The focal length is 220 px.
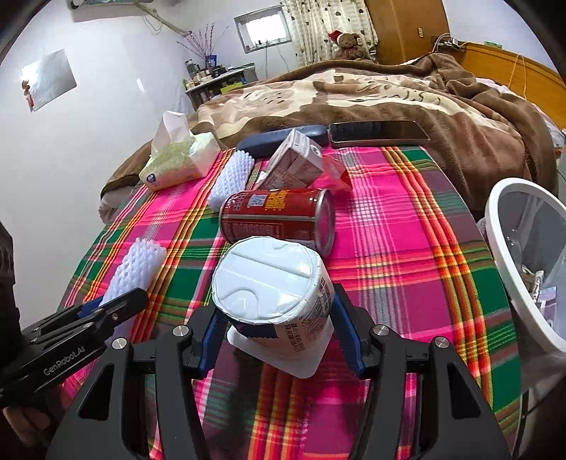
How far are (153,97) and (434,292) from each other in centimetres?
220.3

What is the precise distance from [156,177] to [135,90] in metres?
1.712

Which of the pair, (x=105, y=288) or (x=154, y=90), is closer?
(x=105, y=288)

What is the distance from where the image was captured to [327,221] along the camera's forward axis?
0.153m

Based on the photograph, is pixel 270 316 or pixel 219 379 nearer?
pixel 270 316

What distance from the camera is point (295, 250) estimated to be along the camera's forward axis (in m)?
0.094

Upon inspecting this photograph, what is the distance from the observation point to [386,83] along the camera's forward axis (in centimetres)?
78.0

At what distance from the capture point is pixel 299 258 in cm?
9.1

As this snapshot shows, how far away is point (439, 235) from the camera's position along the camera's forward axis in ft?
0.489

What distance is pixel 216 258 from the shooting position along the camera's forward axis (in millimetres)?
203

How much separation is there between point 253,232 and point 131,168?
641 mm

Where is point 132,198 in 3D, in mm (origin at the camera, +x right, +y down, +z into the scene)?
(-313, -81, 395)

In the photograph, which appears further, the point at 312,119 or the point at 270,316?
the point at 312,119

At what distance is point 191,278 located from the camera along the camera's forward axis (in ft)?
0.633

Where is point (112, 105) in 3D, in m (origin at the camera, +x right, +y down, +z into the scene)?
(-1.208, -0.951, 1.043)

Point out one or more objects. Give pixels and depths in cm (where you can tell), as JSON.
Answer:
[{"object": "dark blue case", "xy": [276, 138], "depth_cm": 30.4}, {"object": "small drink carton", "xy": [293, 163], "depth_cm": 17.5}, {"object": "white-rimmed bin", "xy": [506, 255]}, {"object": "white yogurt cup", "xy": [272, 293], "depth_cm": 8.2}, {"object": "phone", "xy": [378, 132], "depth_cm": 28.0}, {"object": "red drink can", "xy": [276, 219], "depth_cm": 15.0}]

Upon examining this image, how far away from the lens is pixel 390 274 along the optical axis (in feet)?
0.469

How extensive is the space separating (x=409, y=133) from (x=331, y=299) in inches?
11.90
